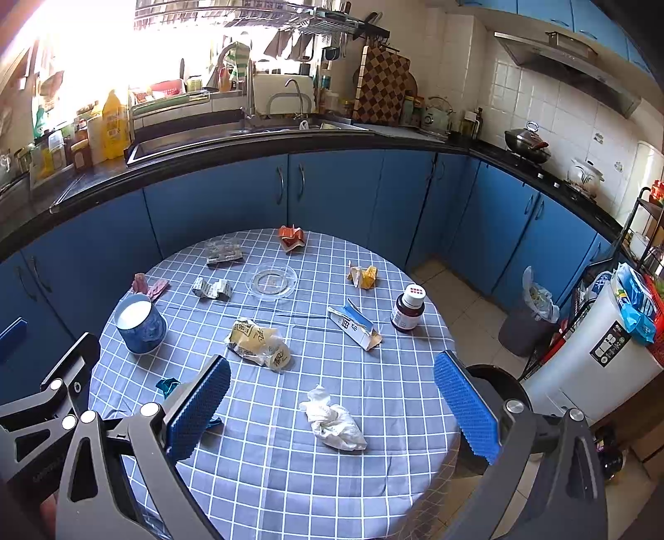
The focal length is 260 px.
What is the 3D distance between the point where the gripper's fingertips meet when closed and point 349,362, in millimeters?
217

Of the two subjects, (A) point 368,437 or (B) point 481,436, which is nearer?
(B) point 481,436

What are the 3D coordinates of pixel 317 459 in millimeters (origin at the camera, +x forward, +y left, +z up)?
(231, 16, -193)

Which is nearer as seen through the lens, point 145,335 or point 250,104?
point 145,335

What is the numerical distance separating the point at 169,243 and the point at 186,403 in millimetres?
589

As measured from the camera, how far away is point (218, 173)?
511mm

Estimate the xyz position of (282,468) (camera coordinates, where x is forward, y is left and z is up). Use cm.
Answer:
(21.8, 5.2, -20.0)

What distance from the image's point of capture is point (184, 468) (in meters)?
0.193

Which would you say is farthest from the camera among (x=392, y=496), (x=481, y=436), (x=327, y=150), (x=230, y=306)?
(x=327, y=150)

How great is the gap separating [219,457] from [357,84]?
4.700 ft

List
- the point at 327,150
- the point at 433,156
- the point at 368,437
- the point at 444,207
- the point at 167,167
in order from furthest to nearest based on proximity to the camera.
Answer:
the point at 444,207, the point at 433,156, the point at 327,150, the point at 167,167, the point at 368,437

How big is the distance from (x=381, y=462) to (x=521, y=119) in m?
2.002

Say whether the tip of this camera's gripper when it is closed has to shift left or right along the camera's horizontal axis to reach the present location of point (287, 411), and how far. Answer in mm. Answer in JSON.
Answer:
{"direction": "left", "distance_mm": 53}

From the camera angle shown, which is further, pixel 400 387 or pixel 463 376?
pixel 400 387

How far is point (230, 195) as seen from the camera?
565 mm

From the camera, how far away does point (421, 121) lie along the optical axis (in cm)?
130.3

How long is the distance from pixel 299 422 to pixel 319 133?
682mm

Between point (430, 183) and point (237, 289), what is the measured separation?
1.019 metres

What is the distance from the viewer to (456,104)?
1.222m

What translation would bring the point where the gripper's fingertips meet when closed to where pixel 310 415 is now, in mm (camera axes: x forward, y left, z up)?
(121, 24, -107)

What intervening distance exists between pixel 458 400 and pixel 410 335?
30.1 cm

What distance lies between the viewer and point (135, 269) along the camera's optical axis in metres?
0.492

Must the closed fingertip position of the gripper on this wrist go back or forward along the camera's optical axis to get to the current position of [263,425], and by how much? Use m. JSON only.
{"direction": "forward", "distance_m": 0.125}

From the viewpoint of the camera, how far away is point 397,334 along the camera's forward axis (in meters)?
0.374

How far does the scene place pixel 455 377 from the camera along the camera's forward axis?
0.090 metres

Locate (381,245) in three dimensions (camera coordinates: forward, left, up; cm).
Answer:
(111.7, -22.1, 16.6)

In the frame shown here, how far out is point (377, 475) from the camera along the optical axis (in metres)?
0.219
